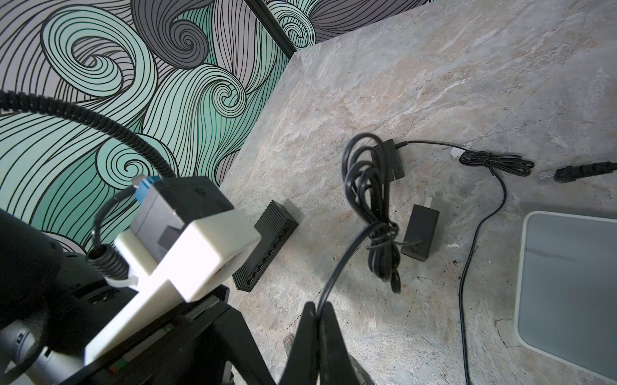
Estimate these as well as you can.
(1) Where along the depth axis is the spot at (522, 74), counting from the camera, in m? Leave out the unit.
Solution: 0.27
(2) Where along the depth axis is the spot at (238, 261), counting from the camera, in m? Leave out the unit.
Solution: 0.11
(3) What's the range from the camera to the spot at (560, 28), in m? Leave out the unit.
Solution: 0.26
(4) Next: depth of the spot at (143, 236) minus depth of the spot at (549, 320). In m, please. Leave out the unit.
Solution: -0.06
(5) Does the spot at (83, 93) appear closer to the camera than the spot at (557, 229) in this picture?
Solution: no
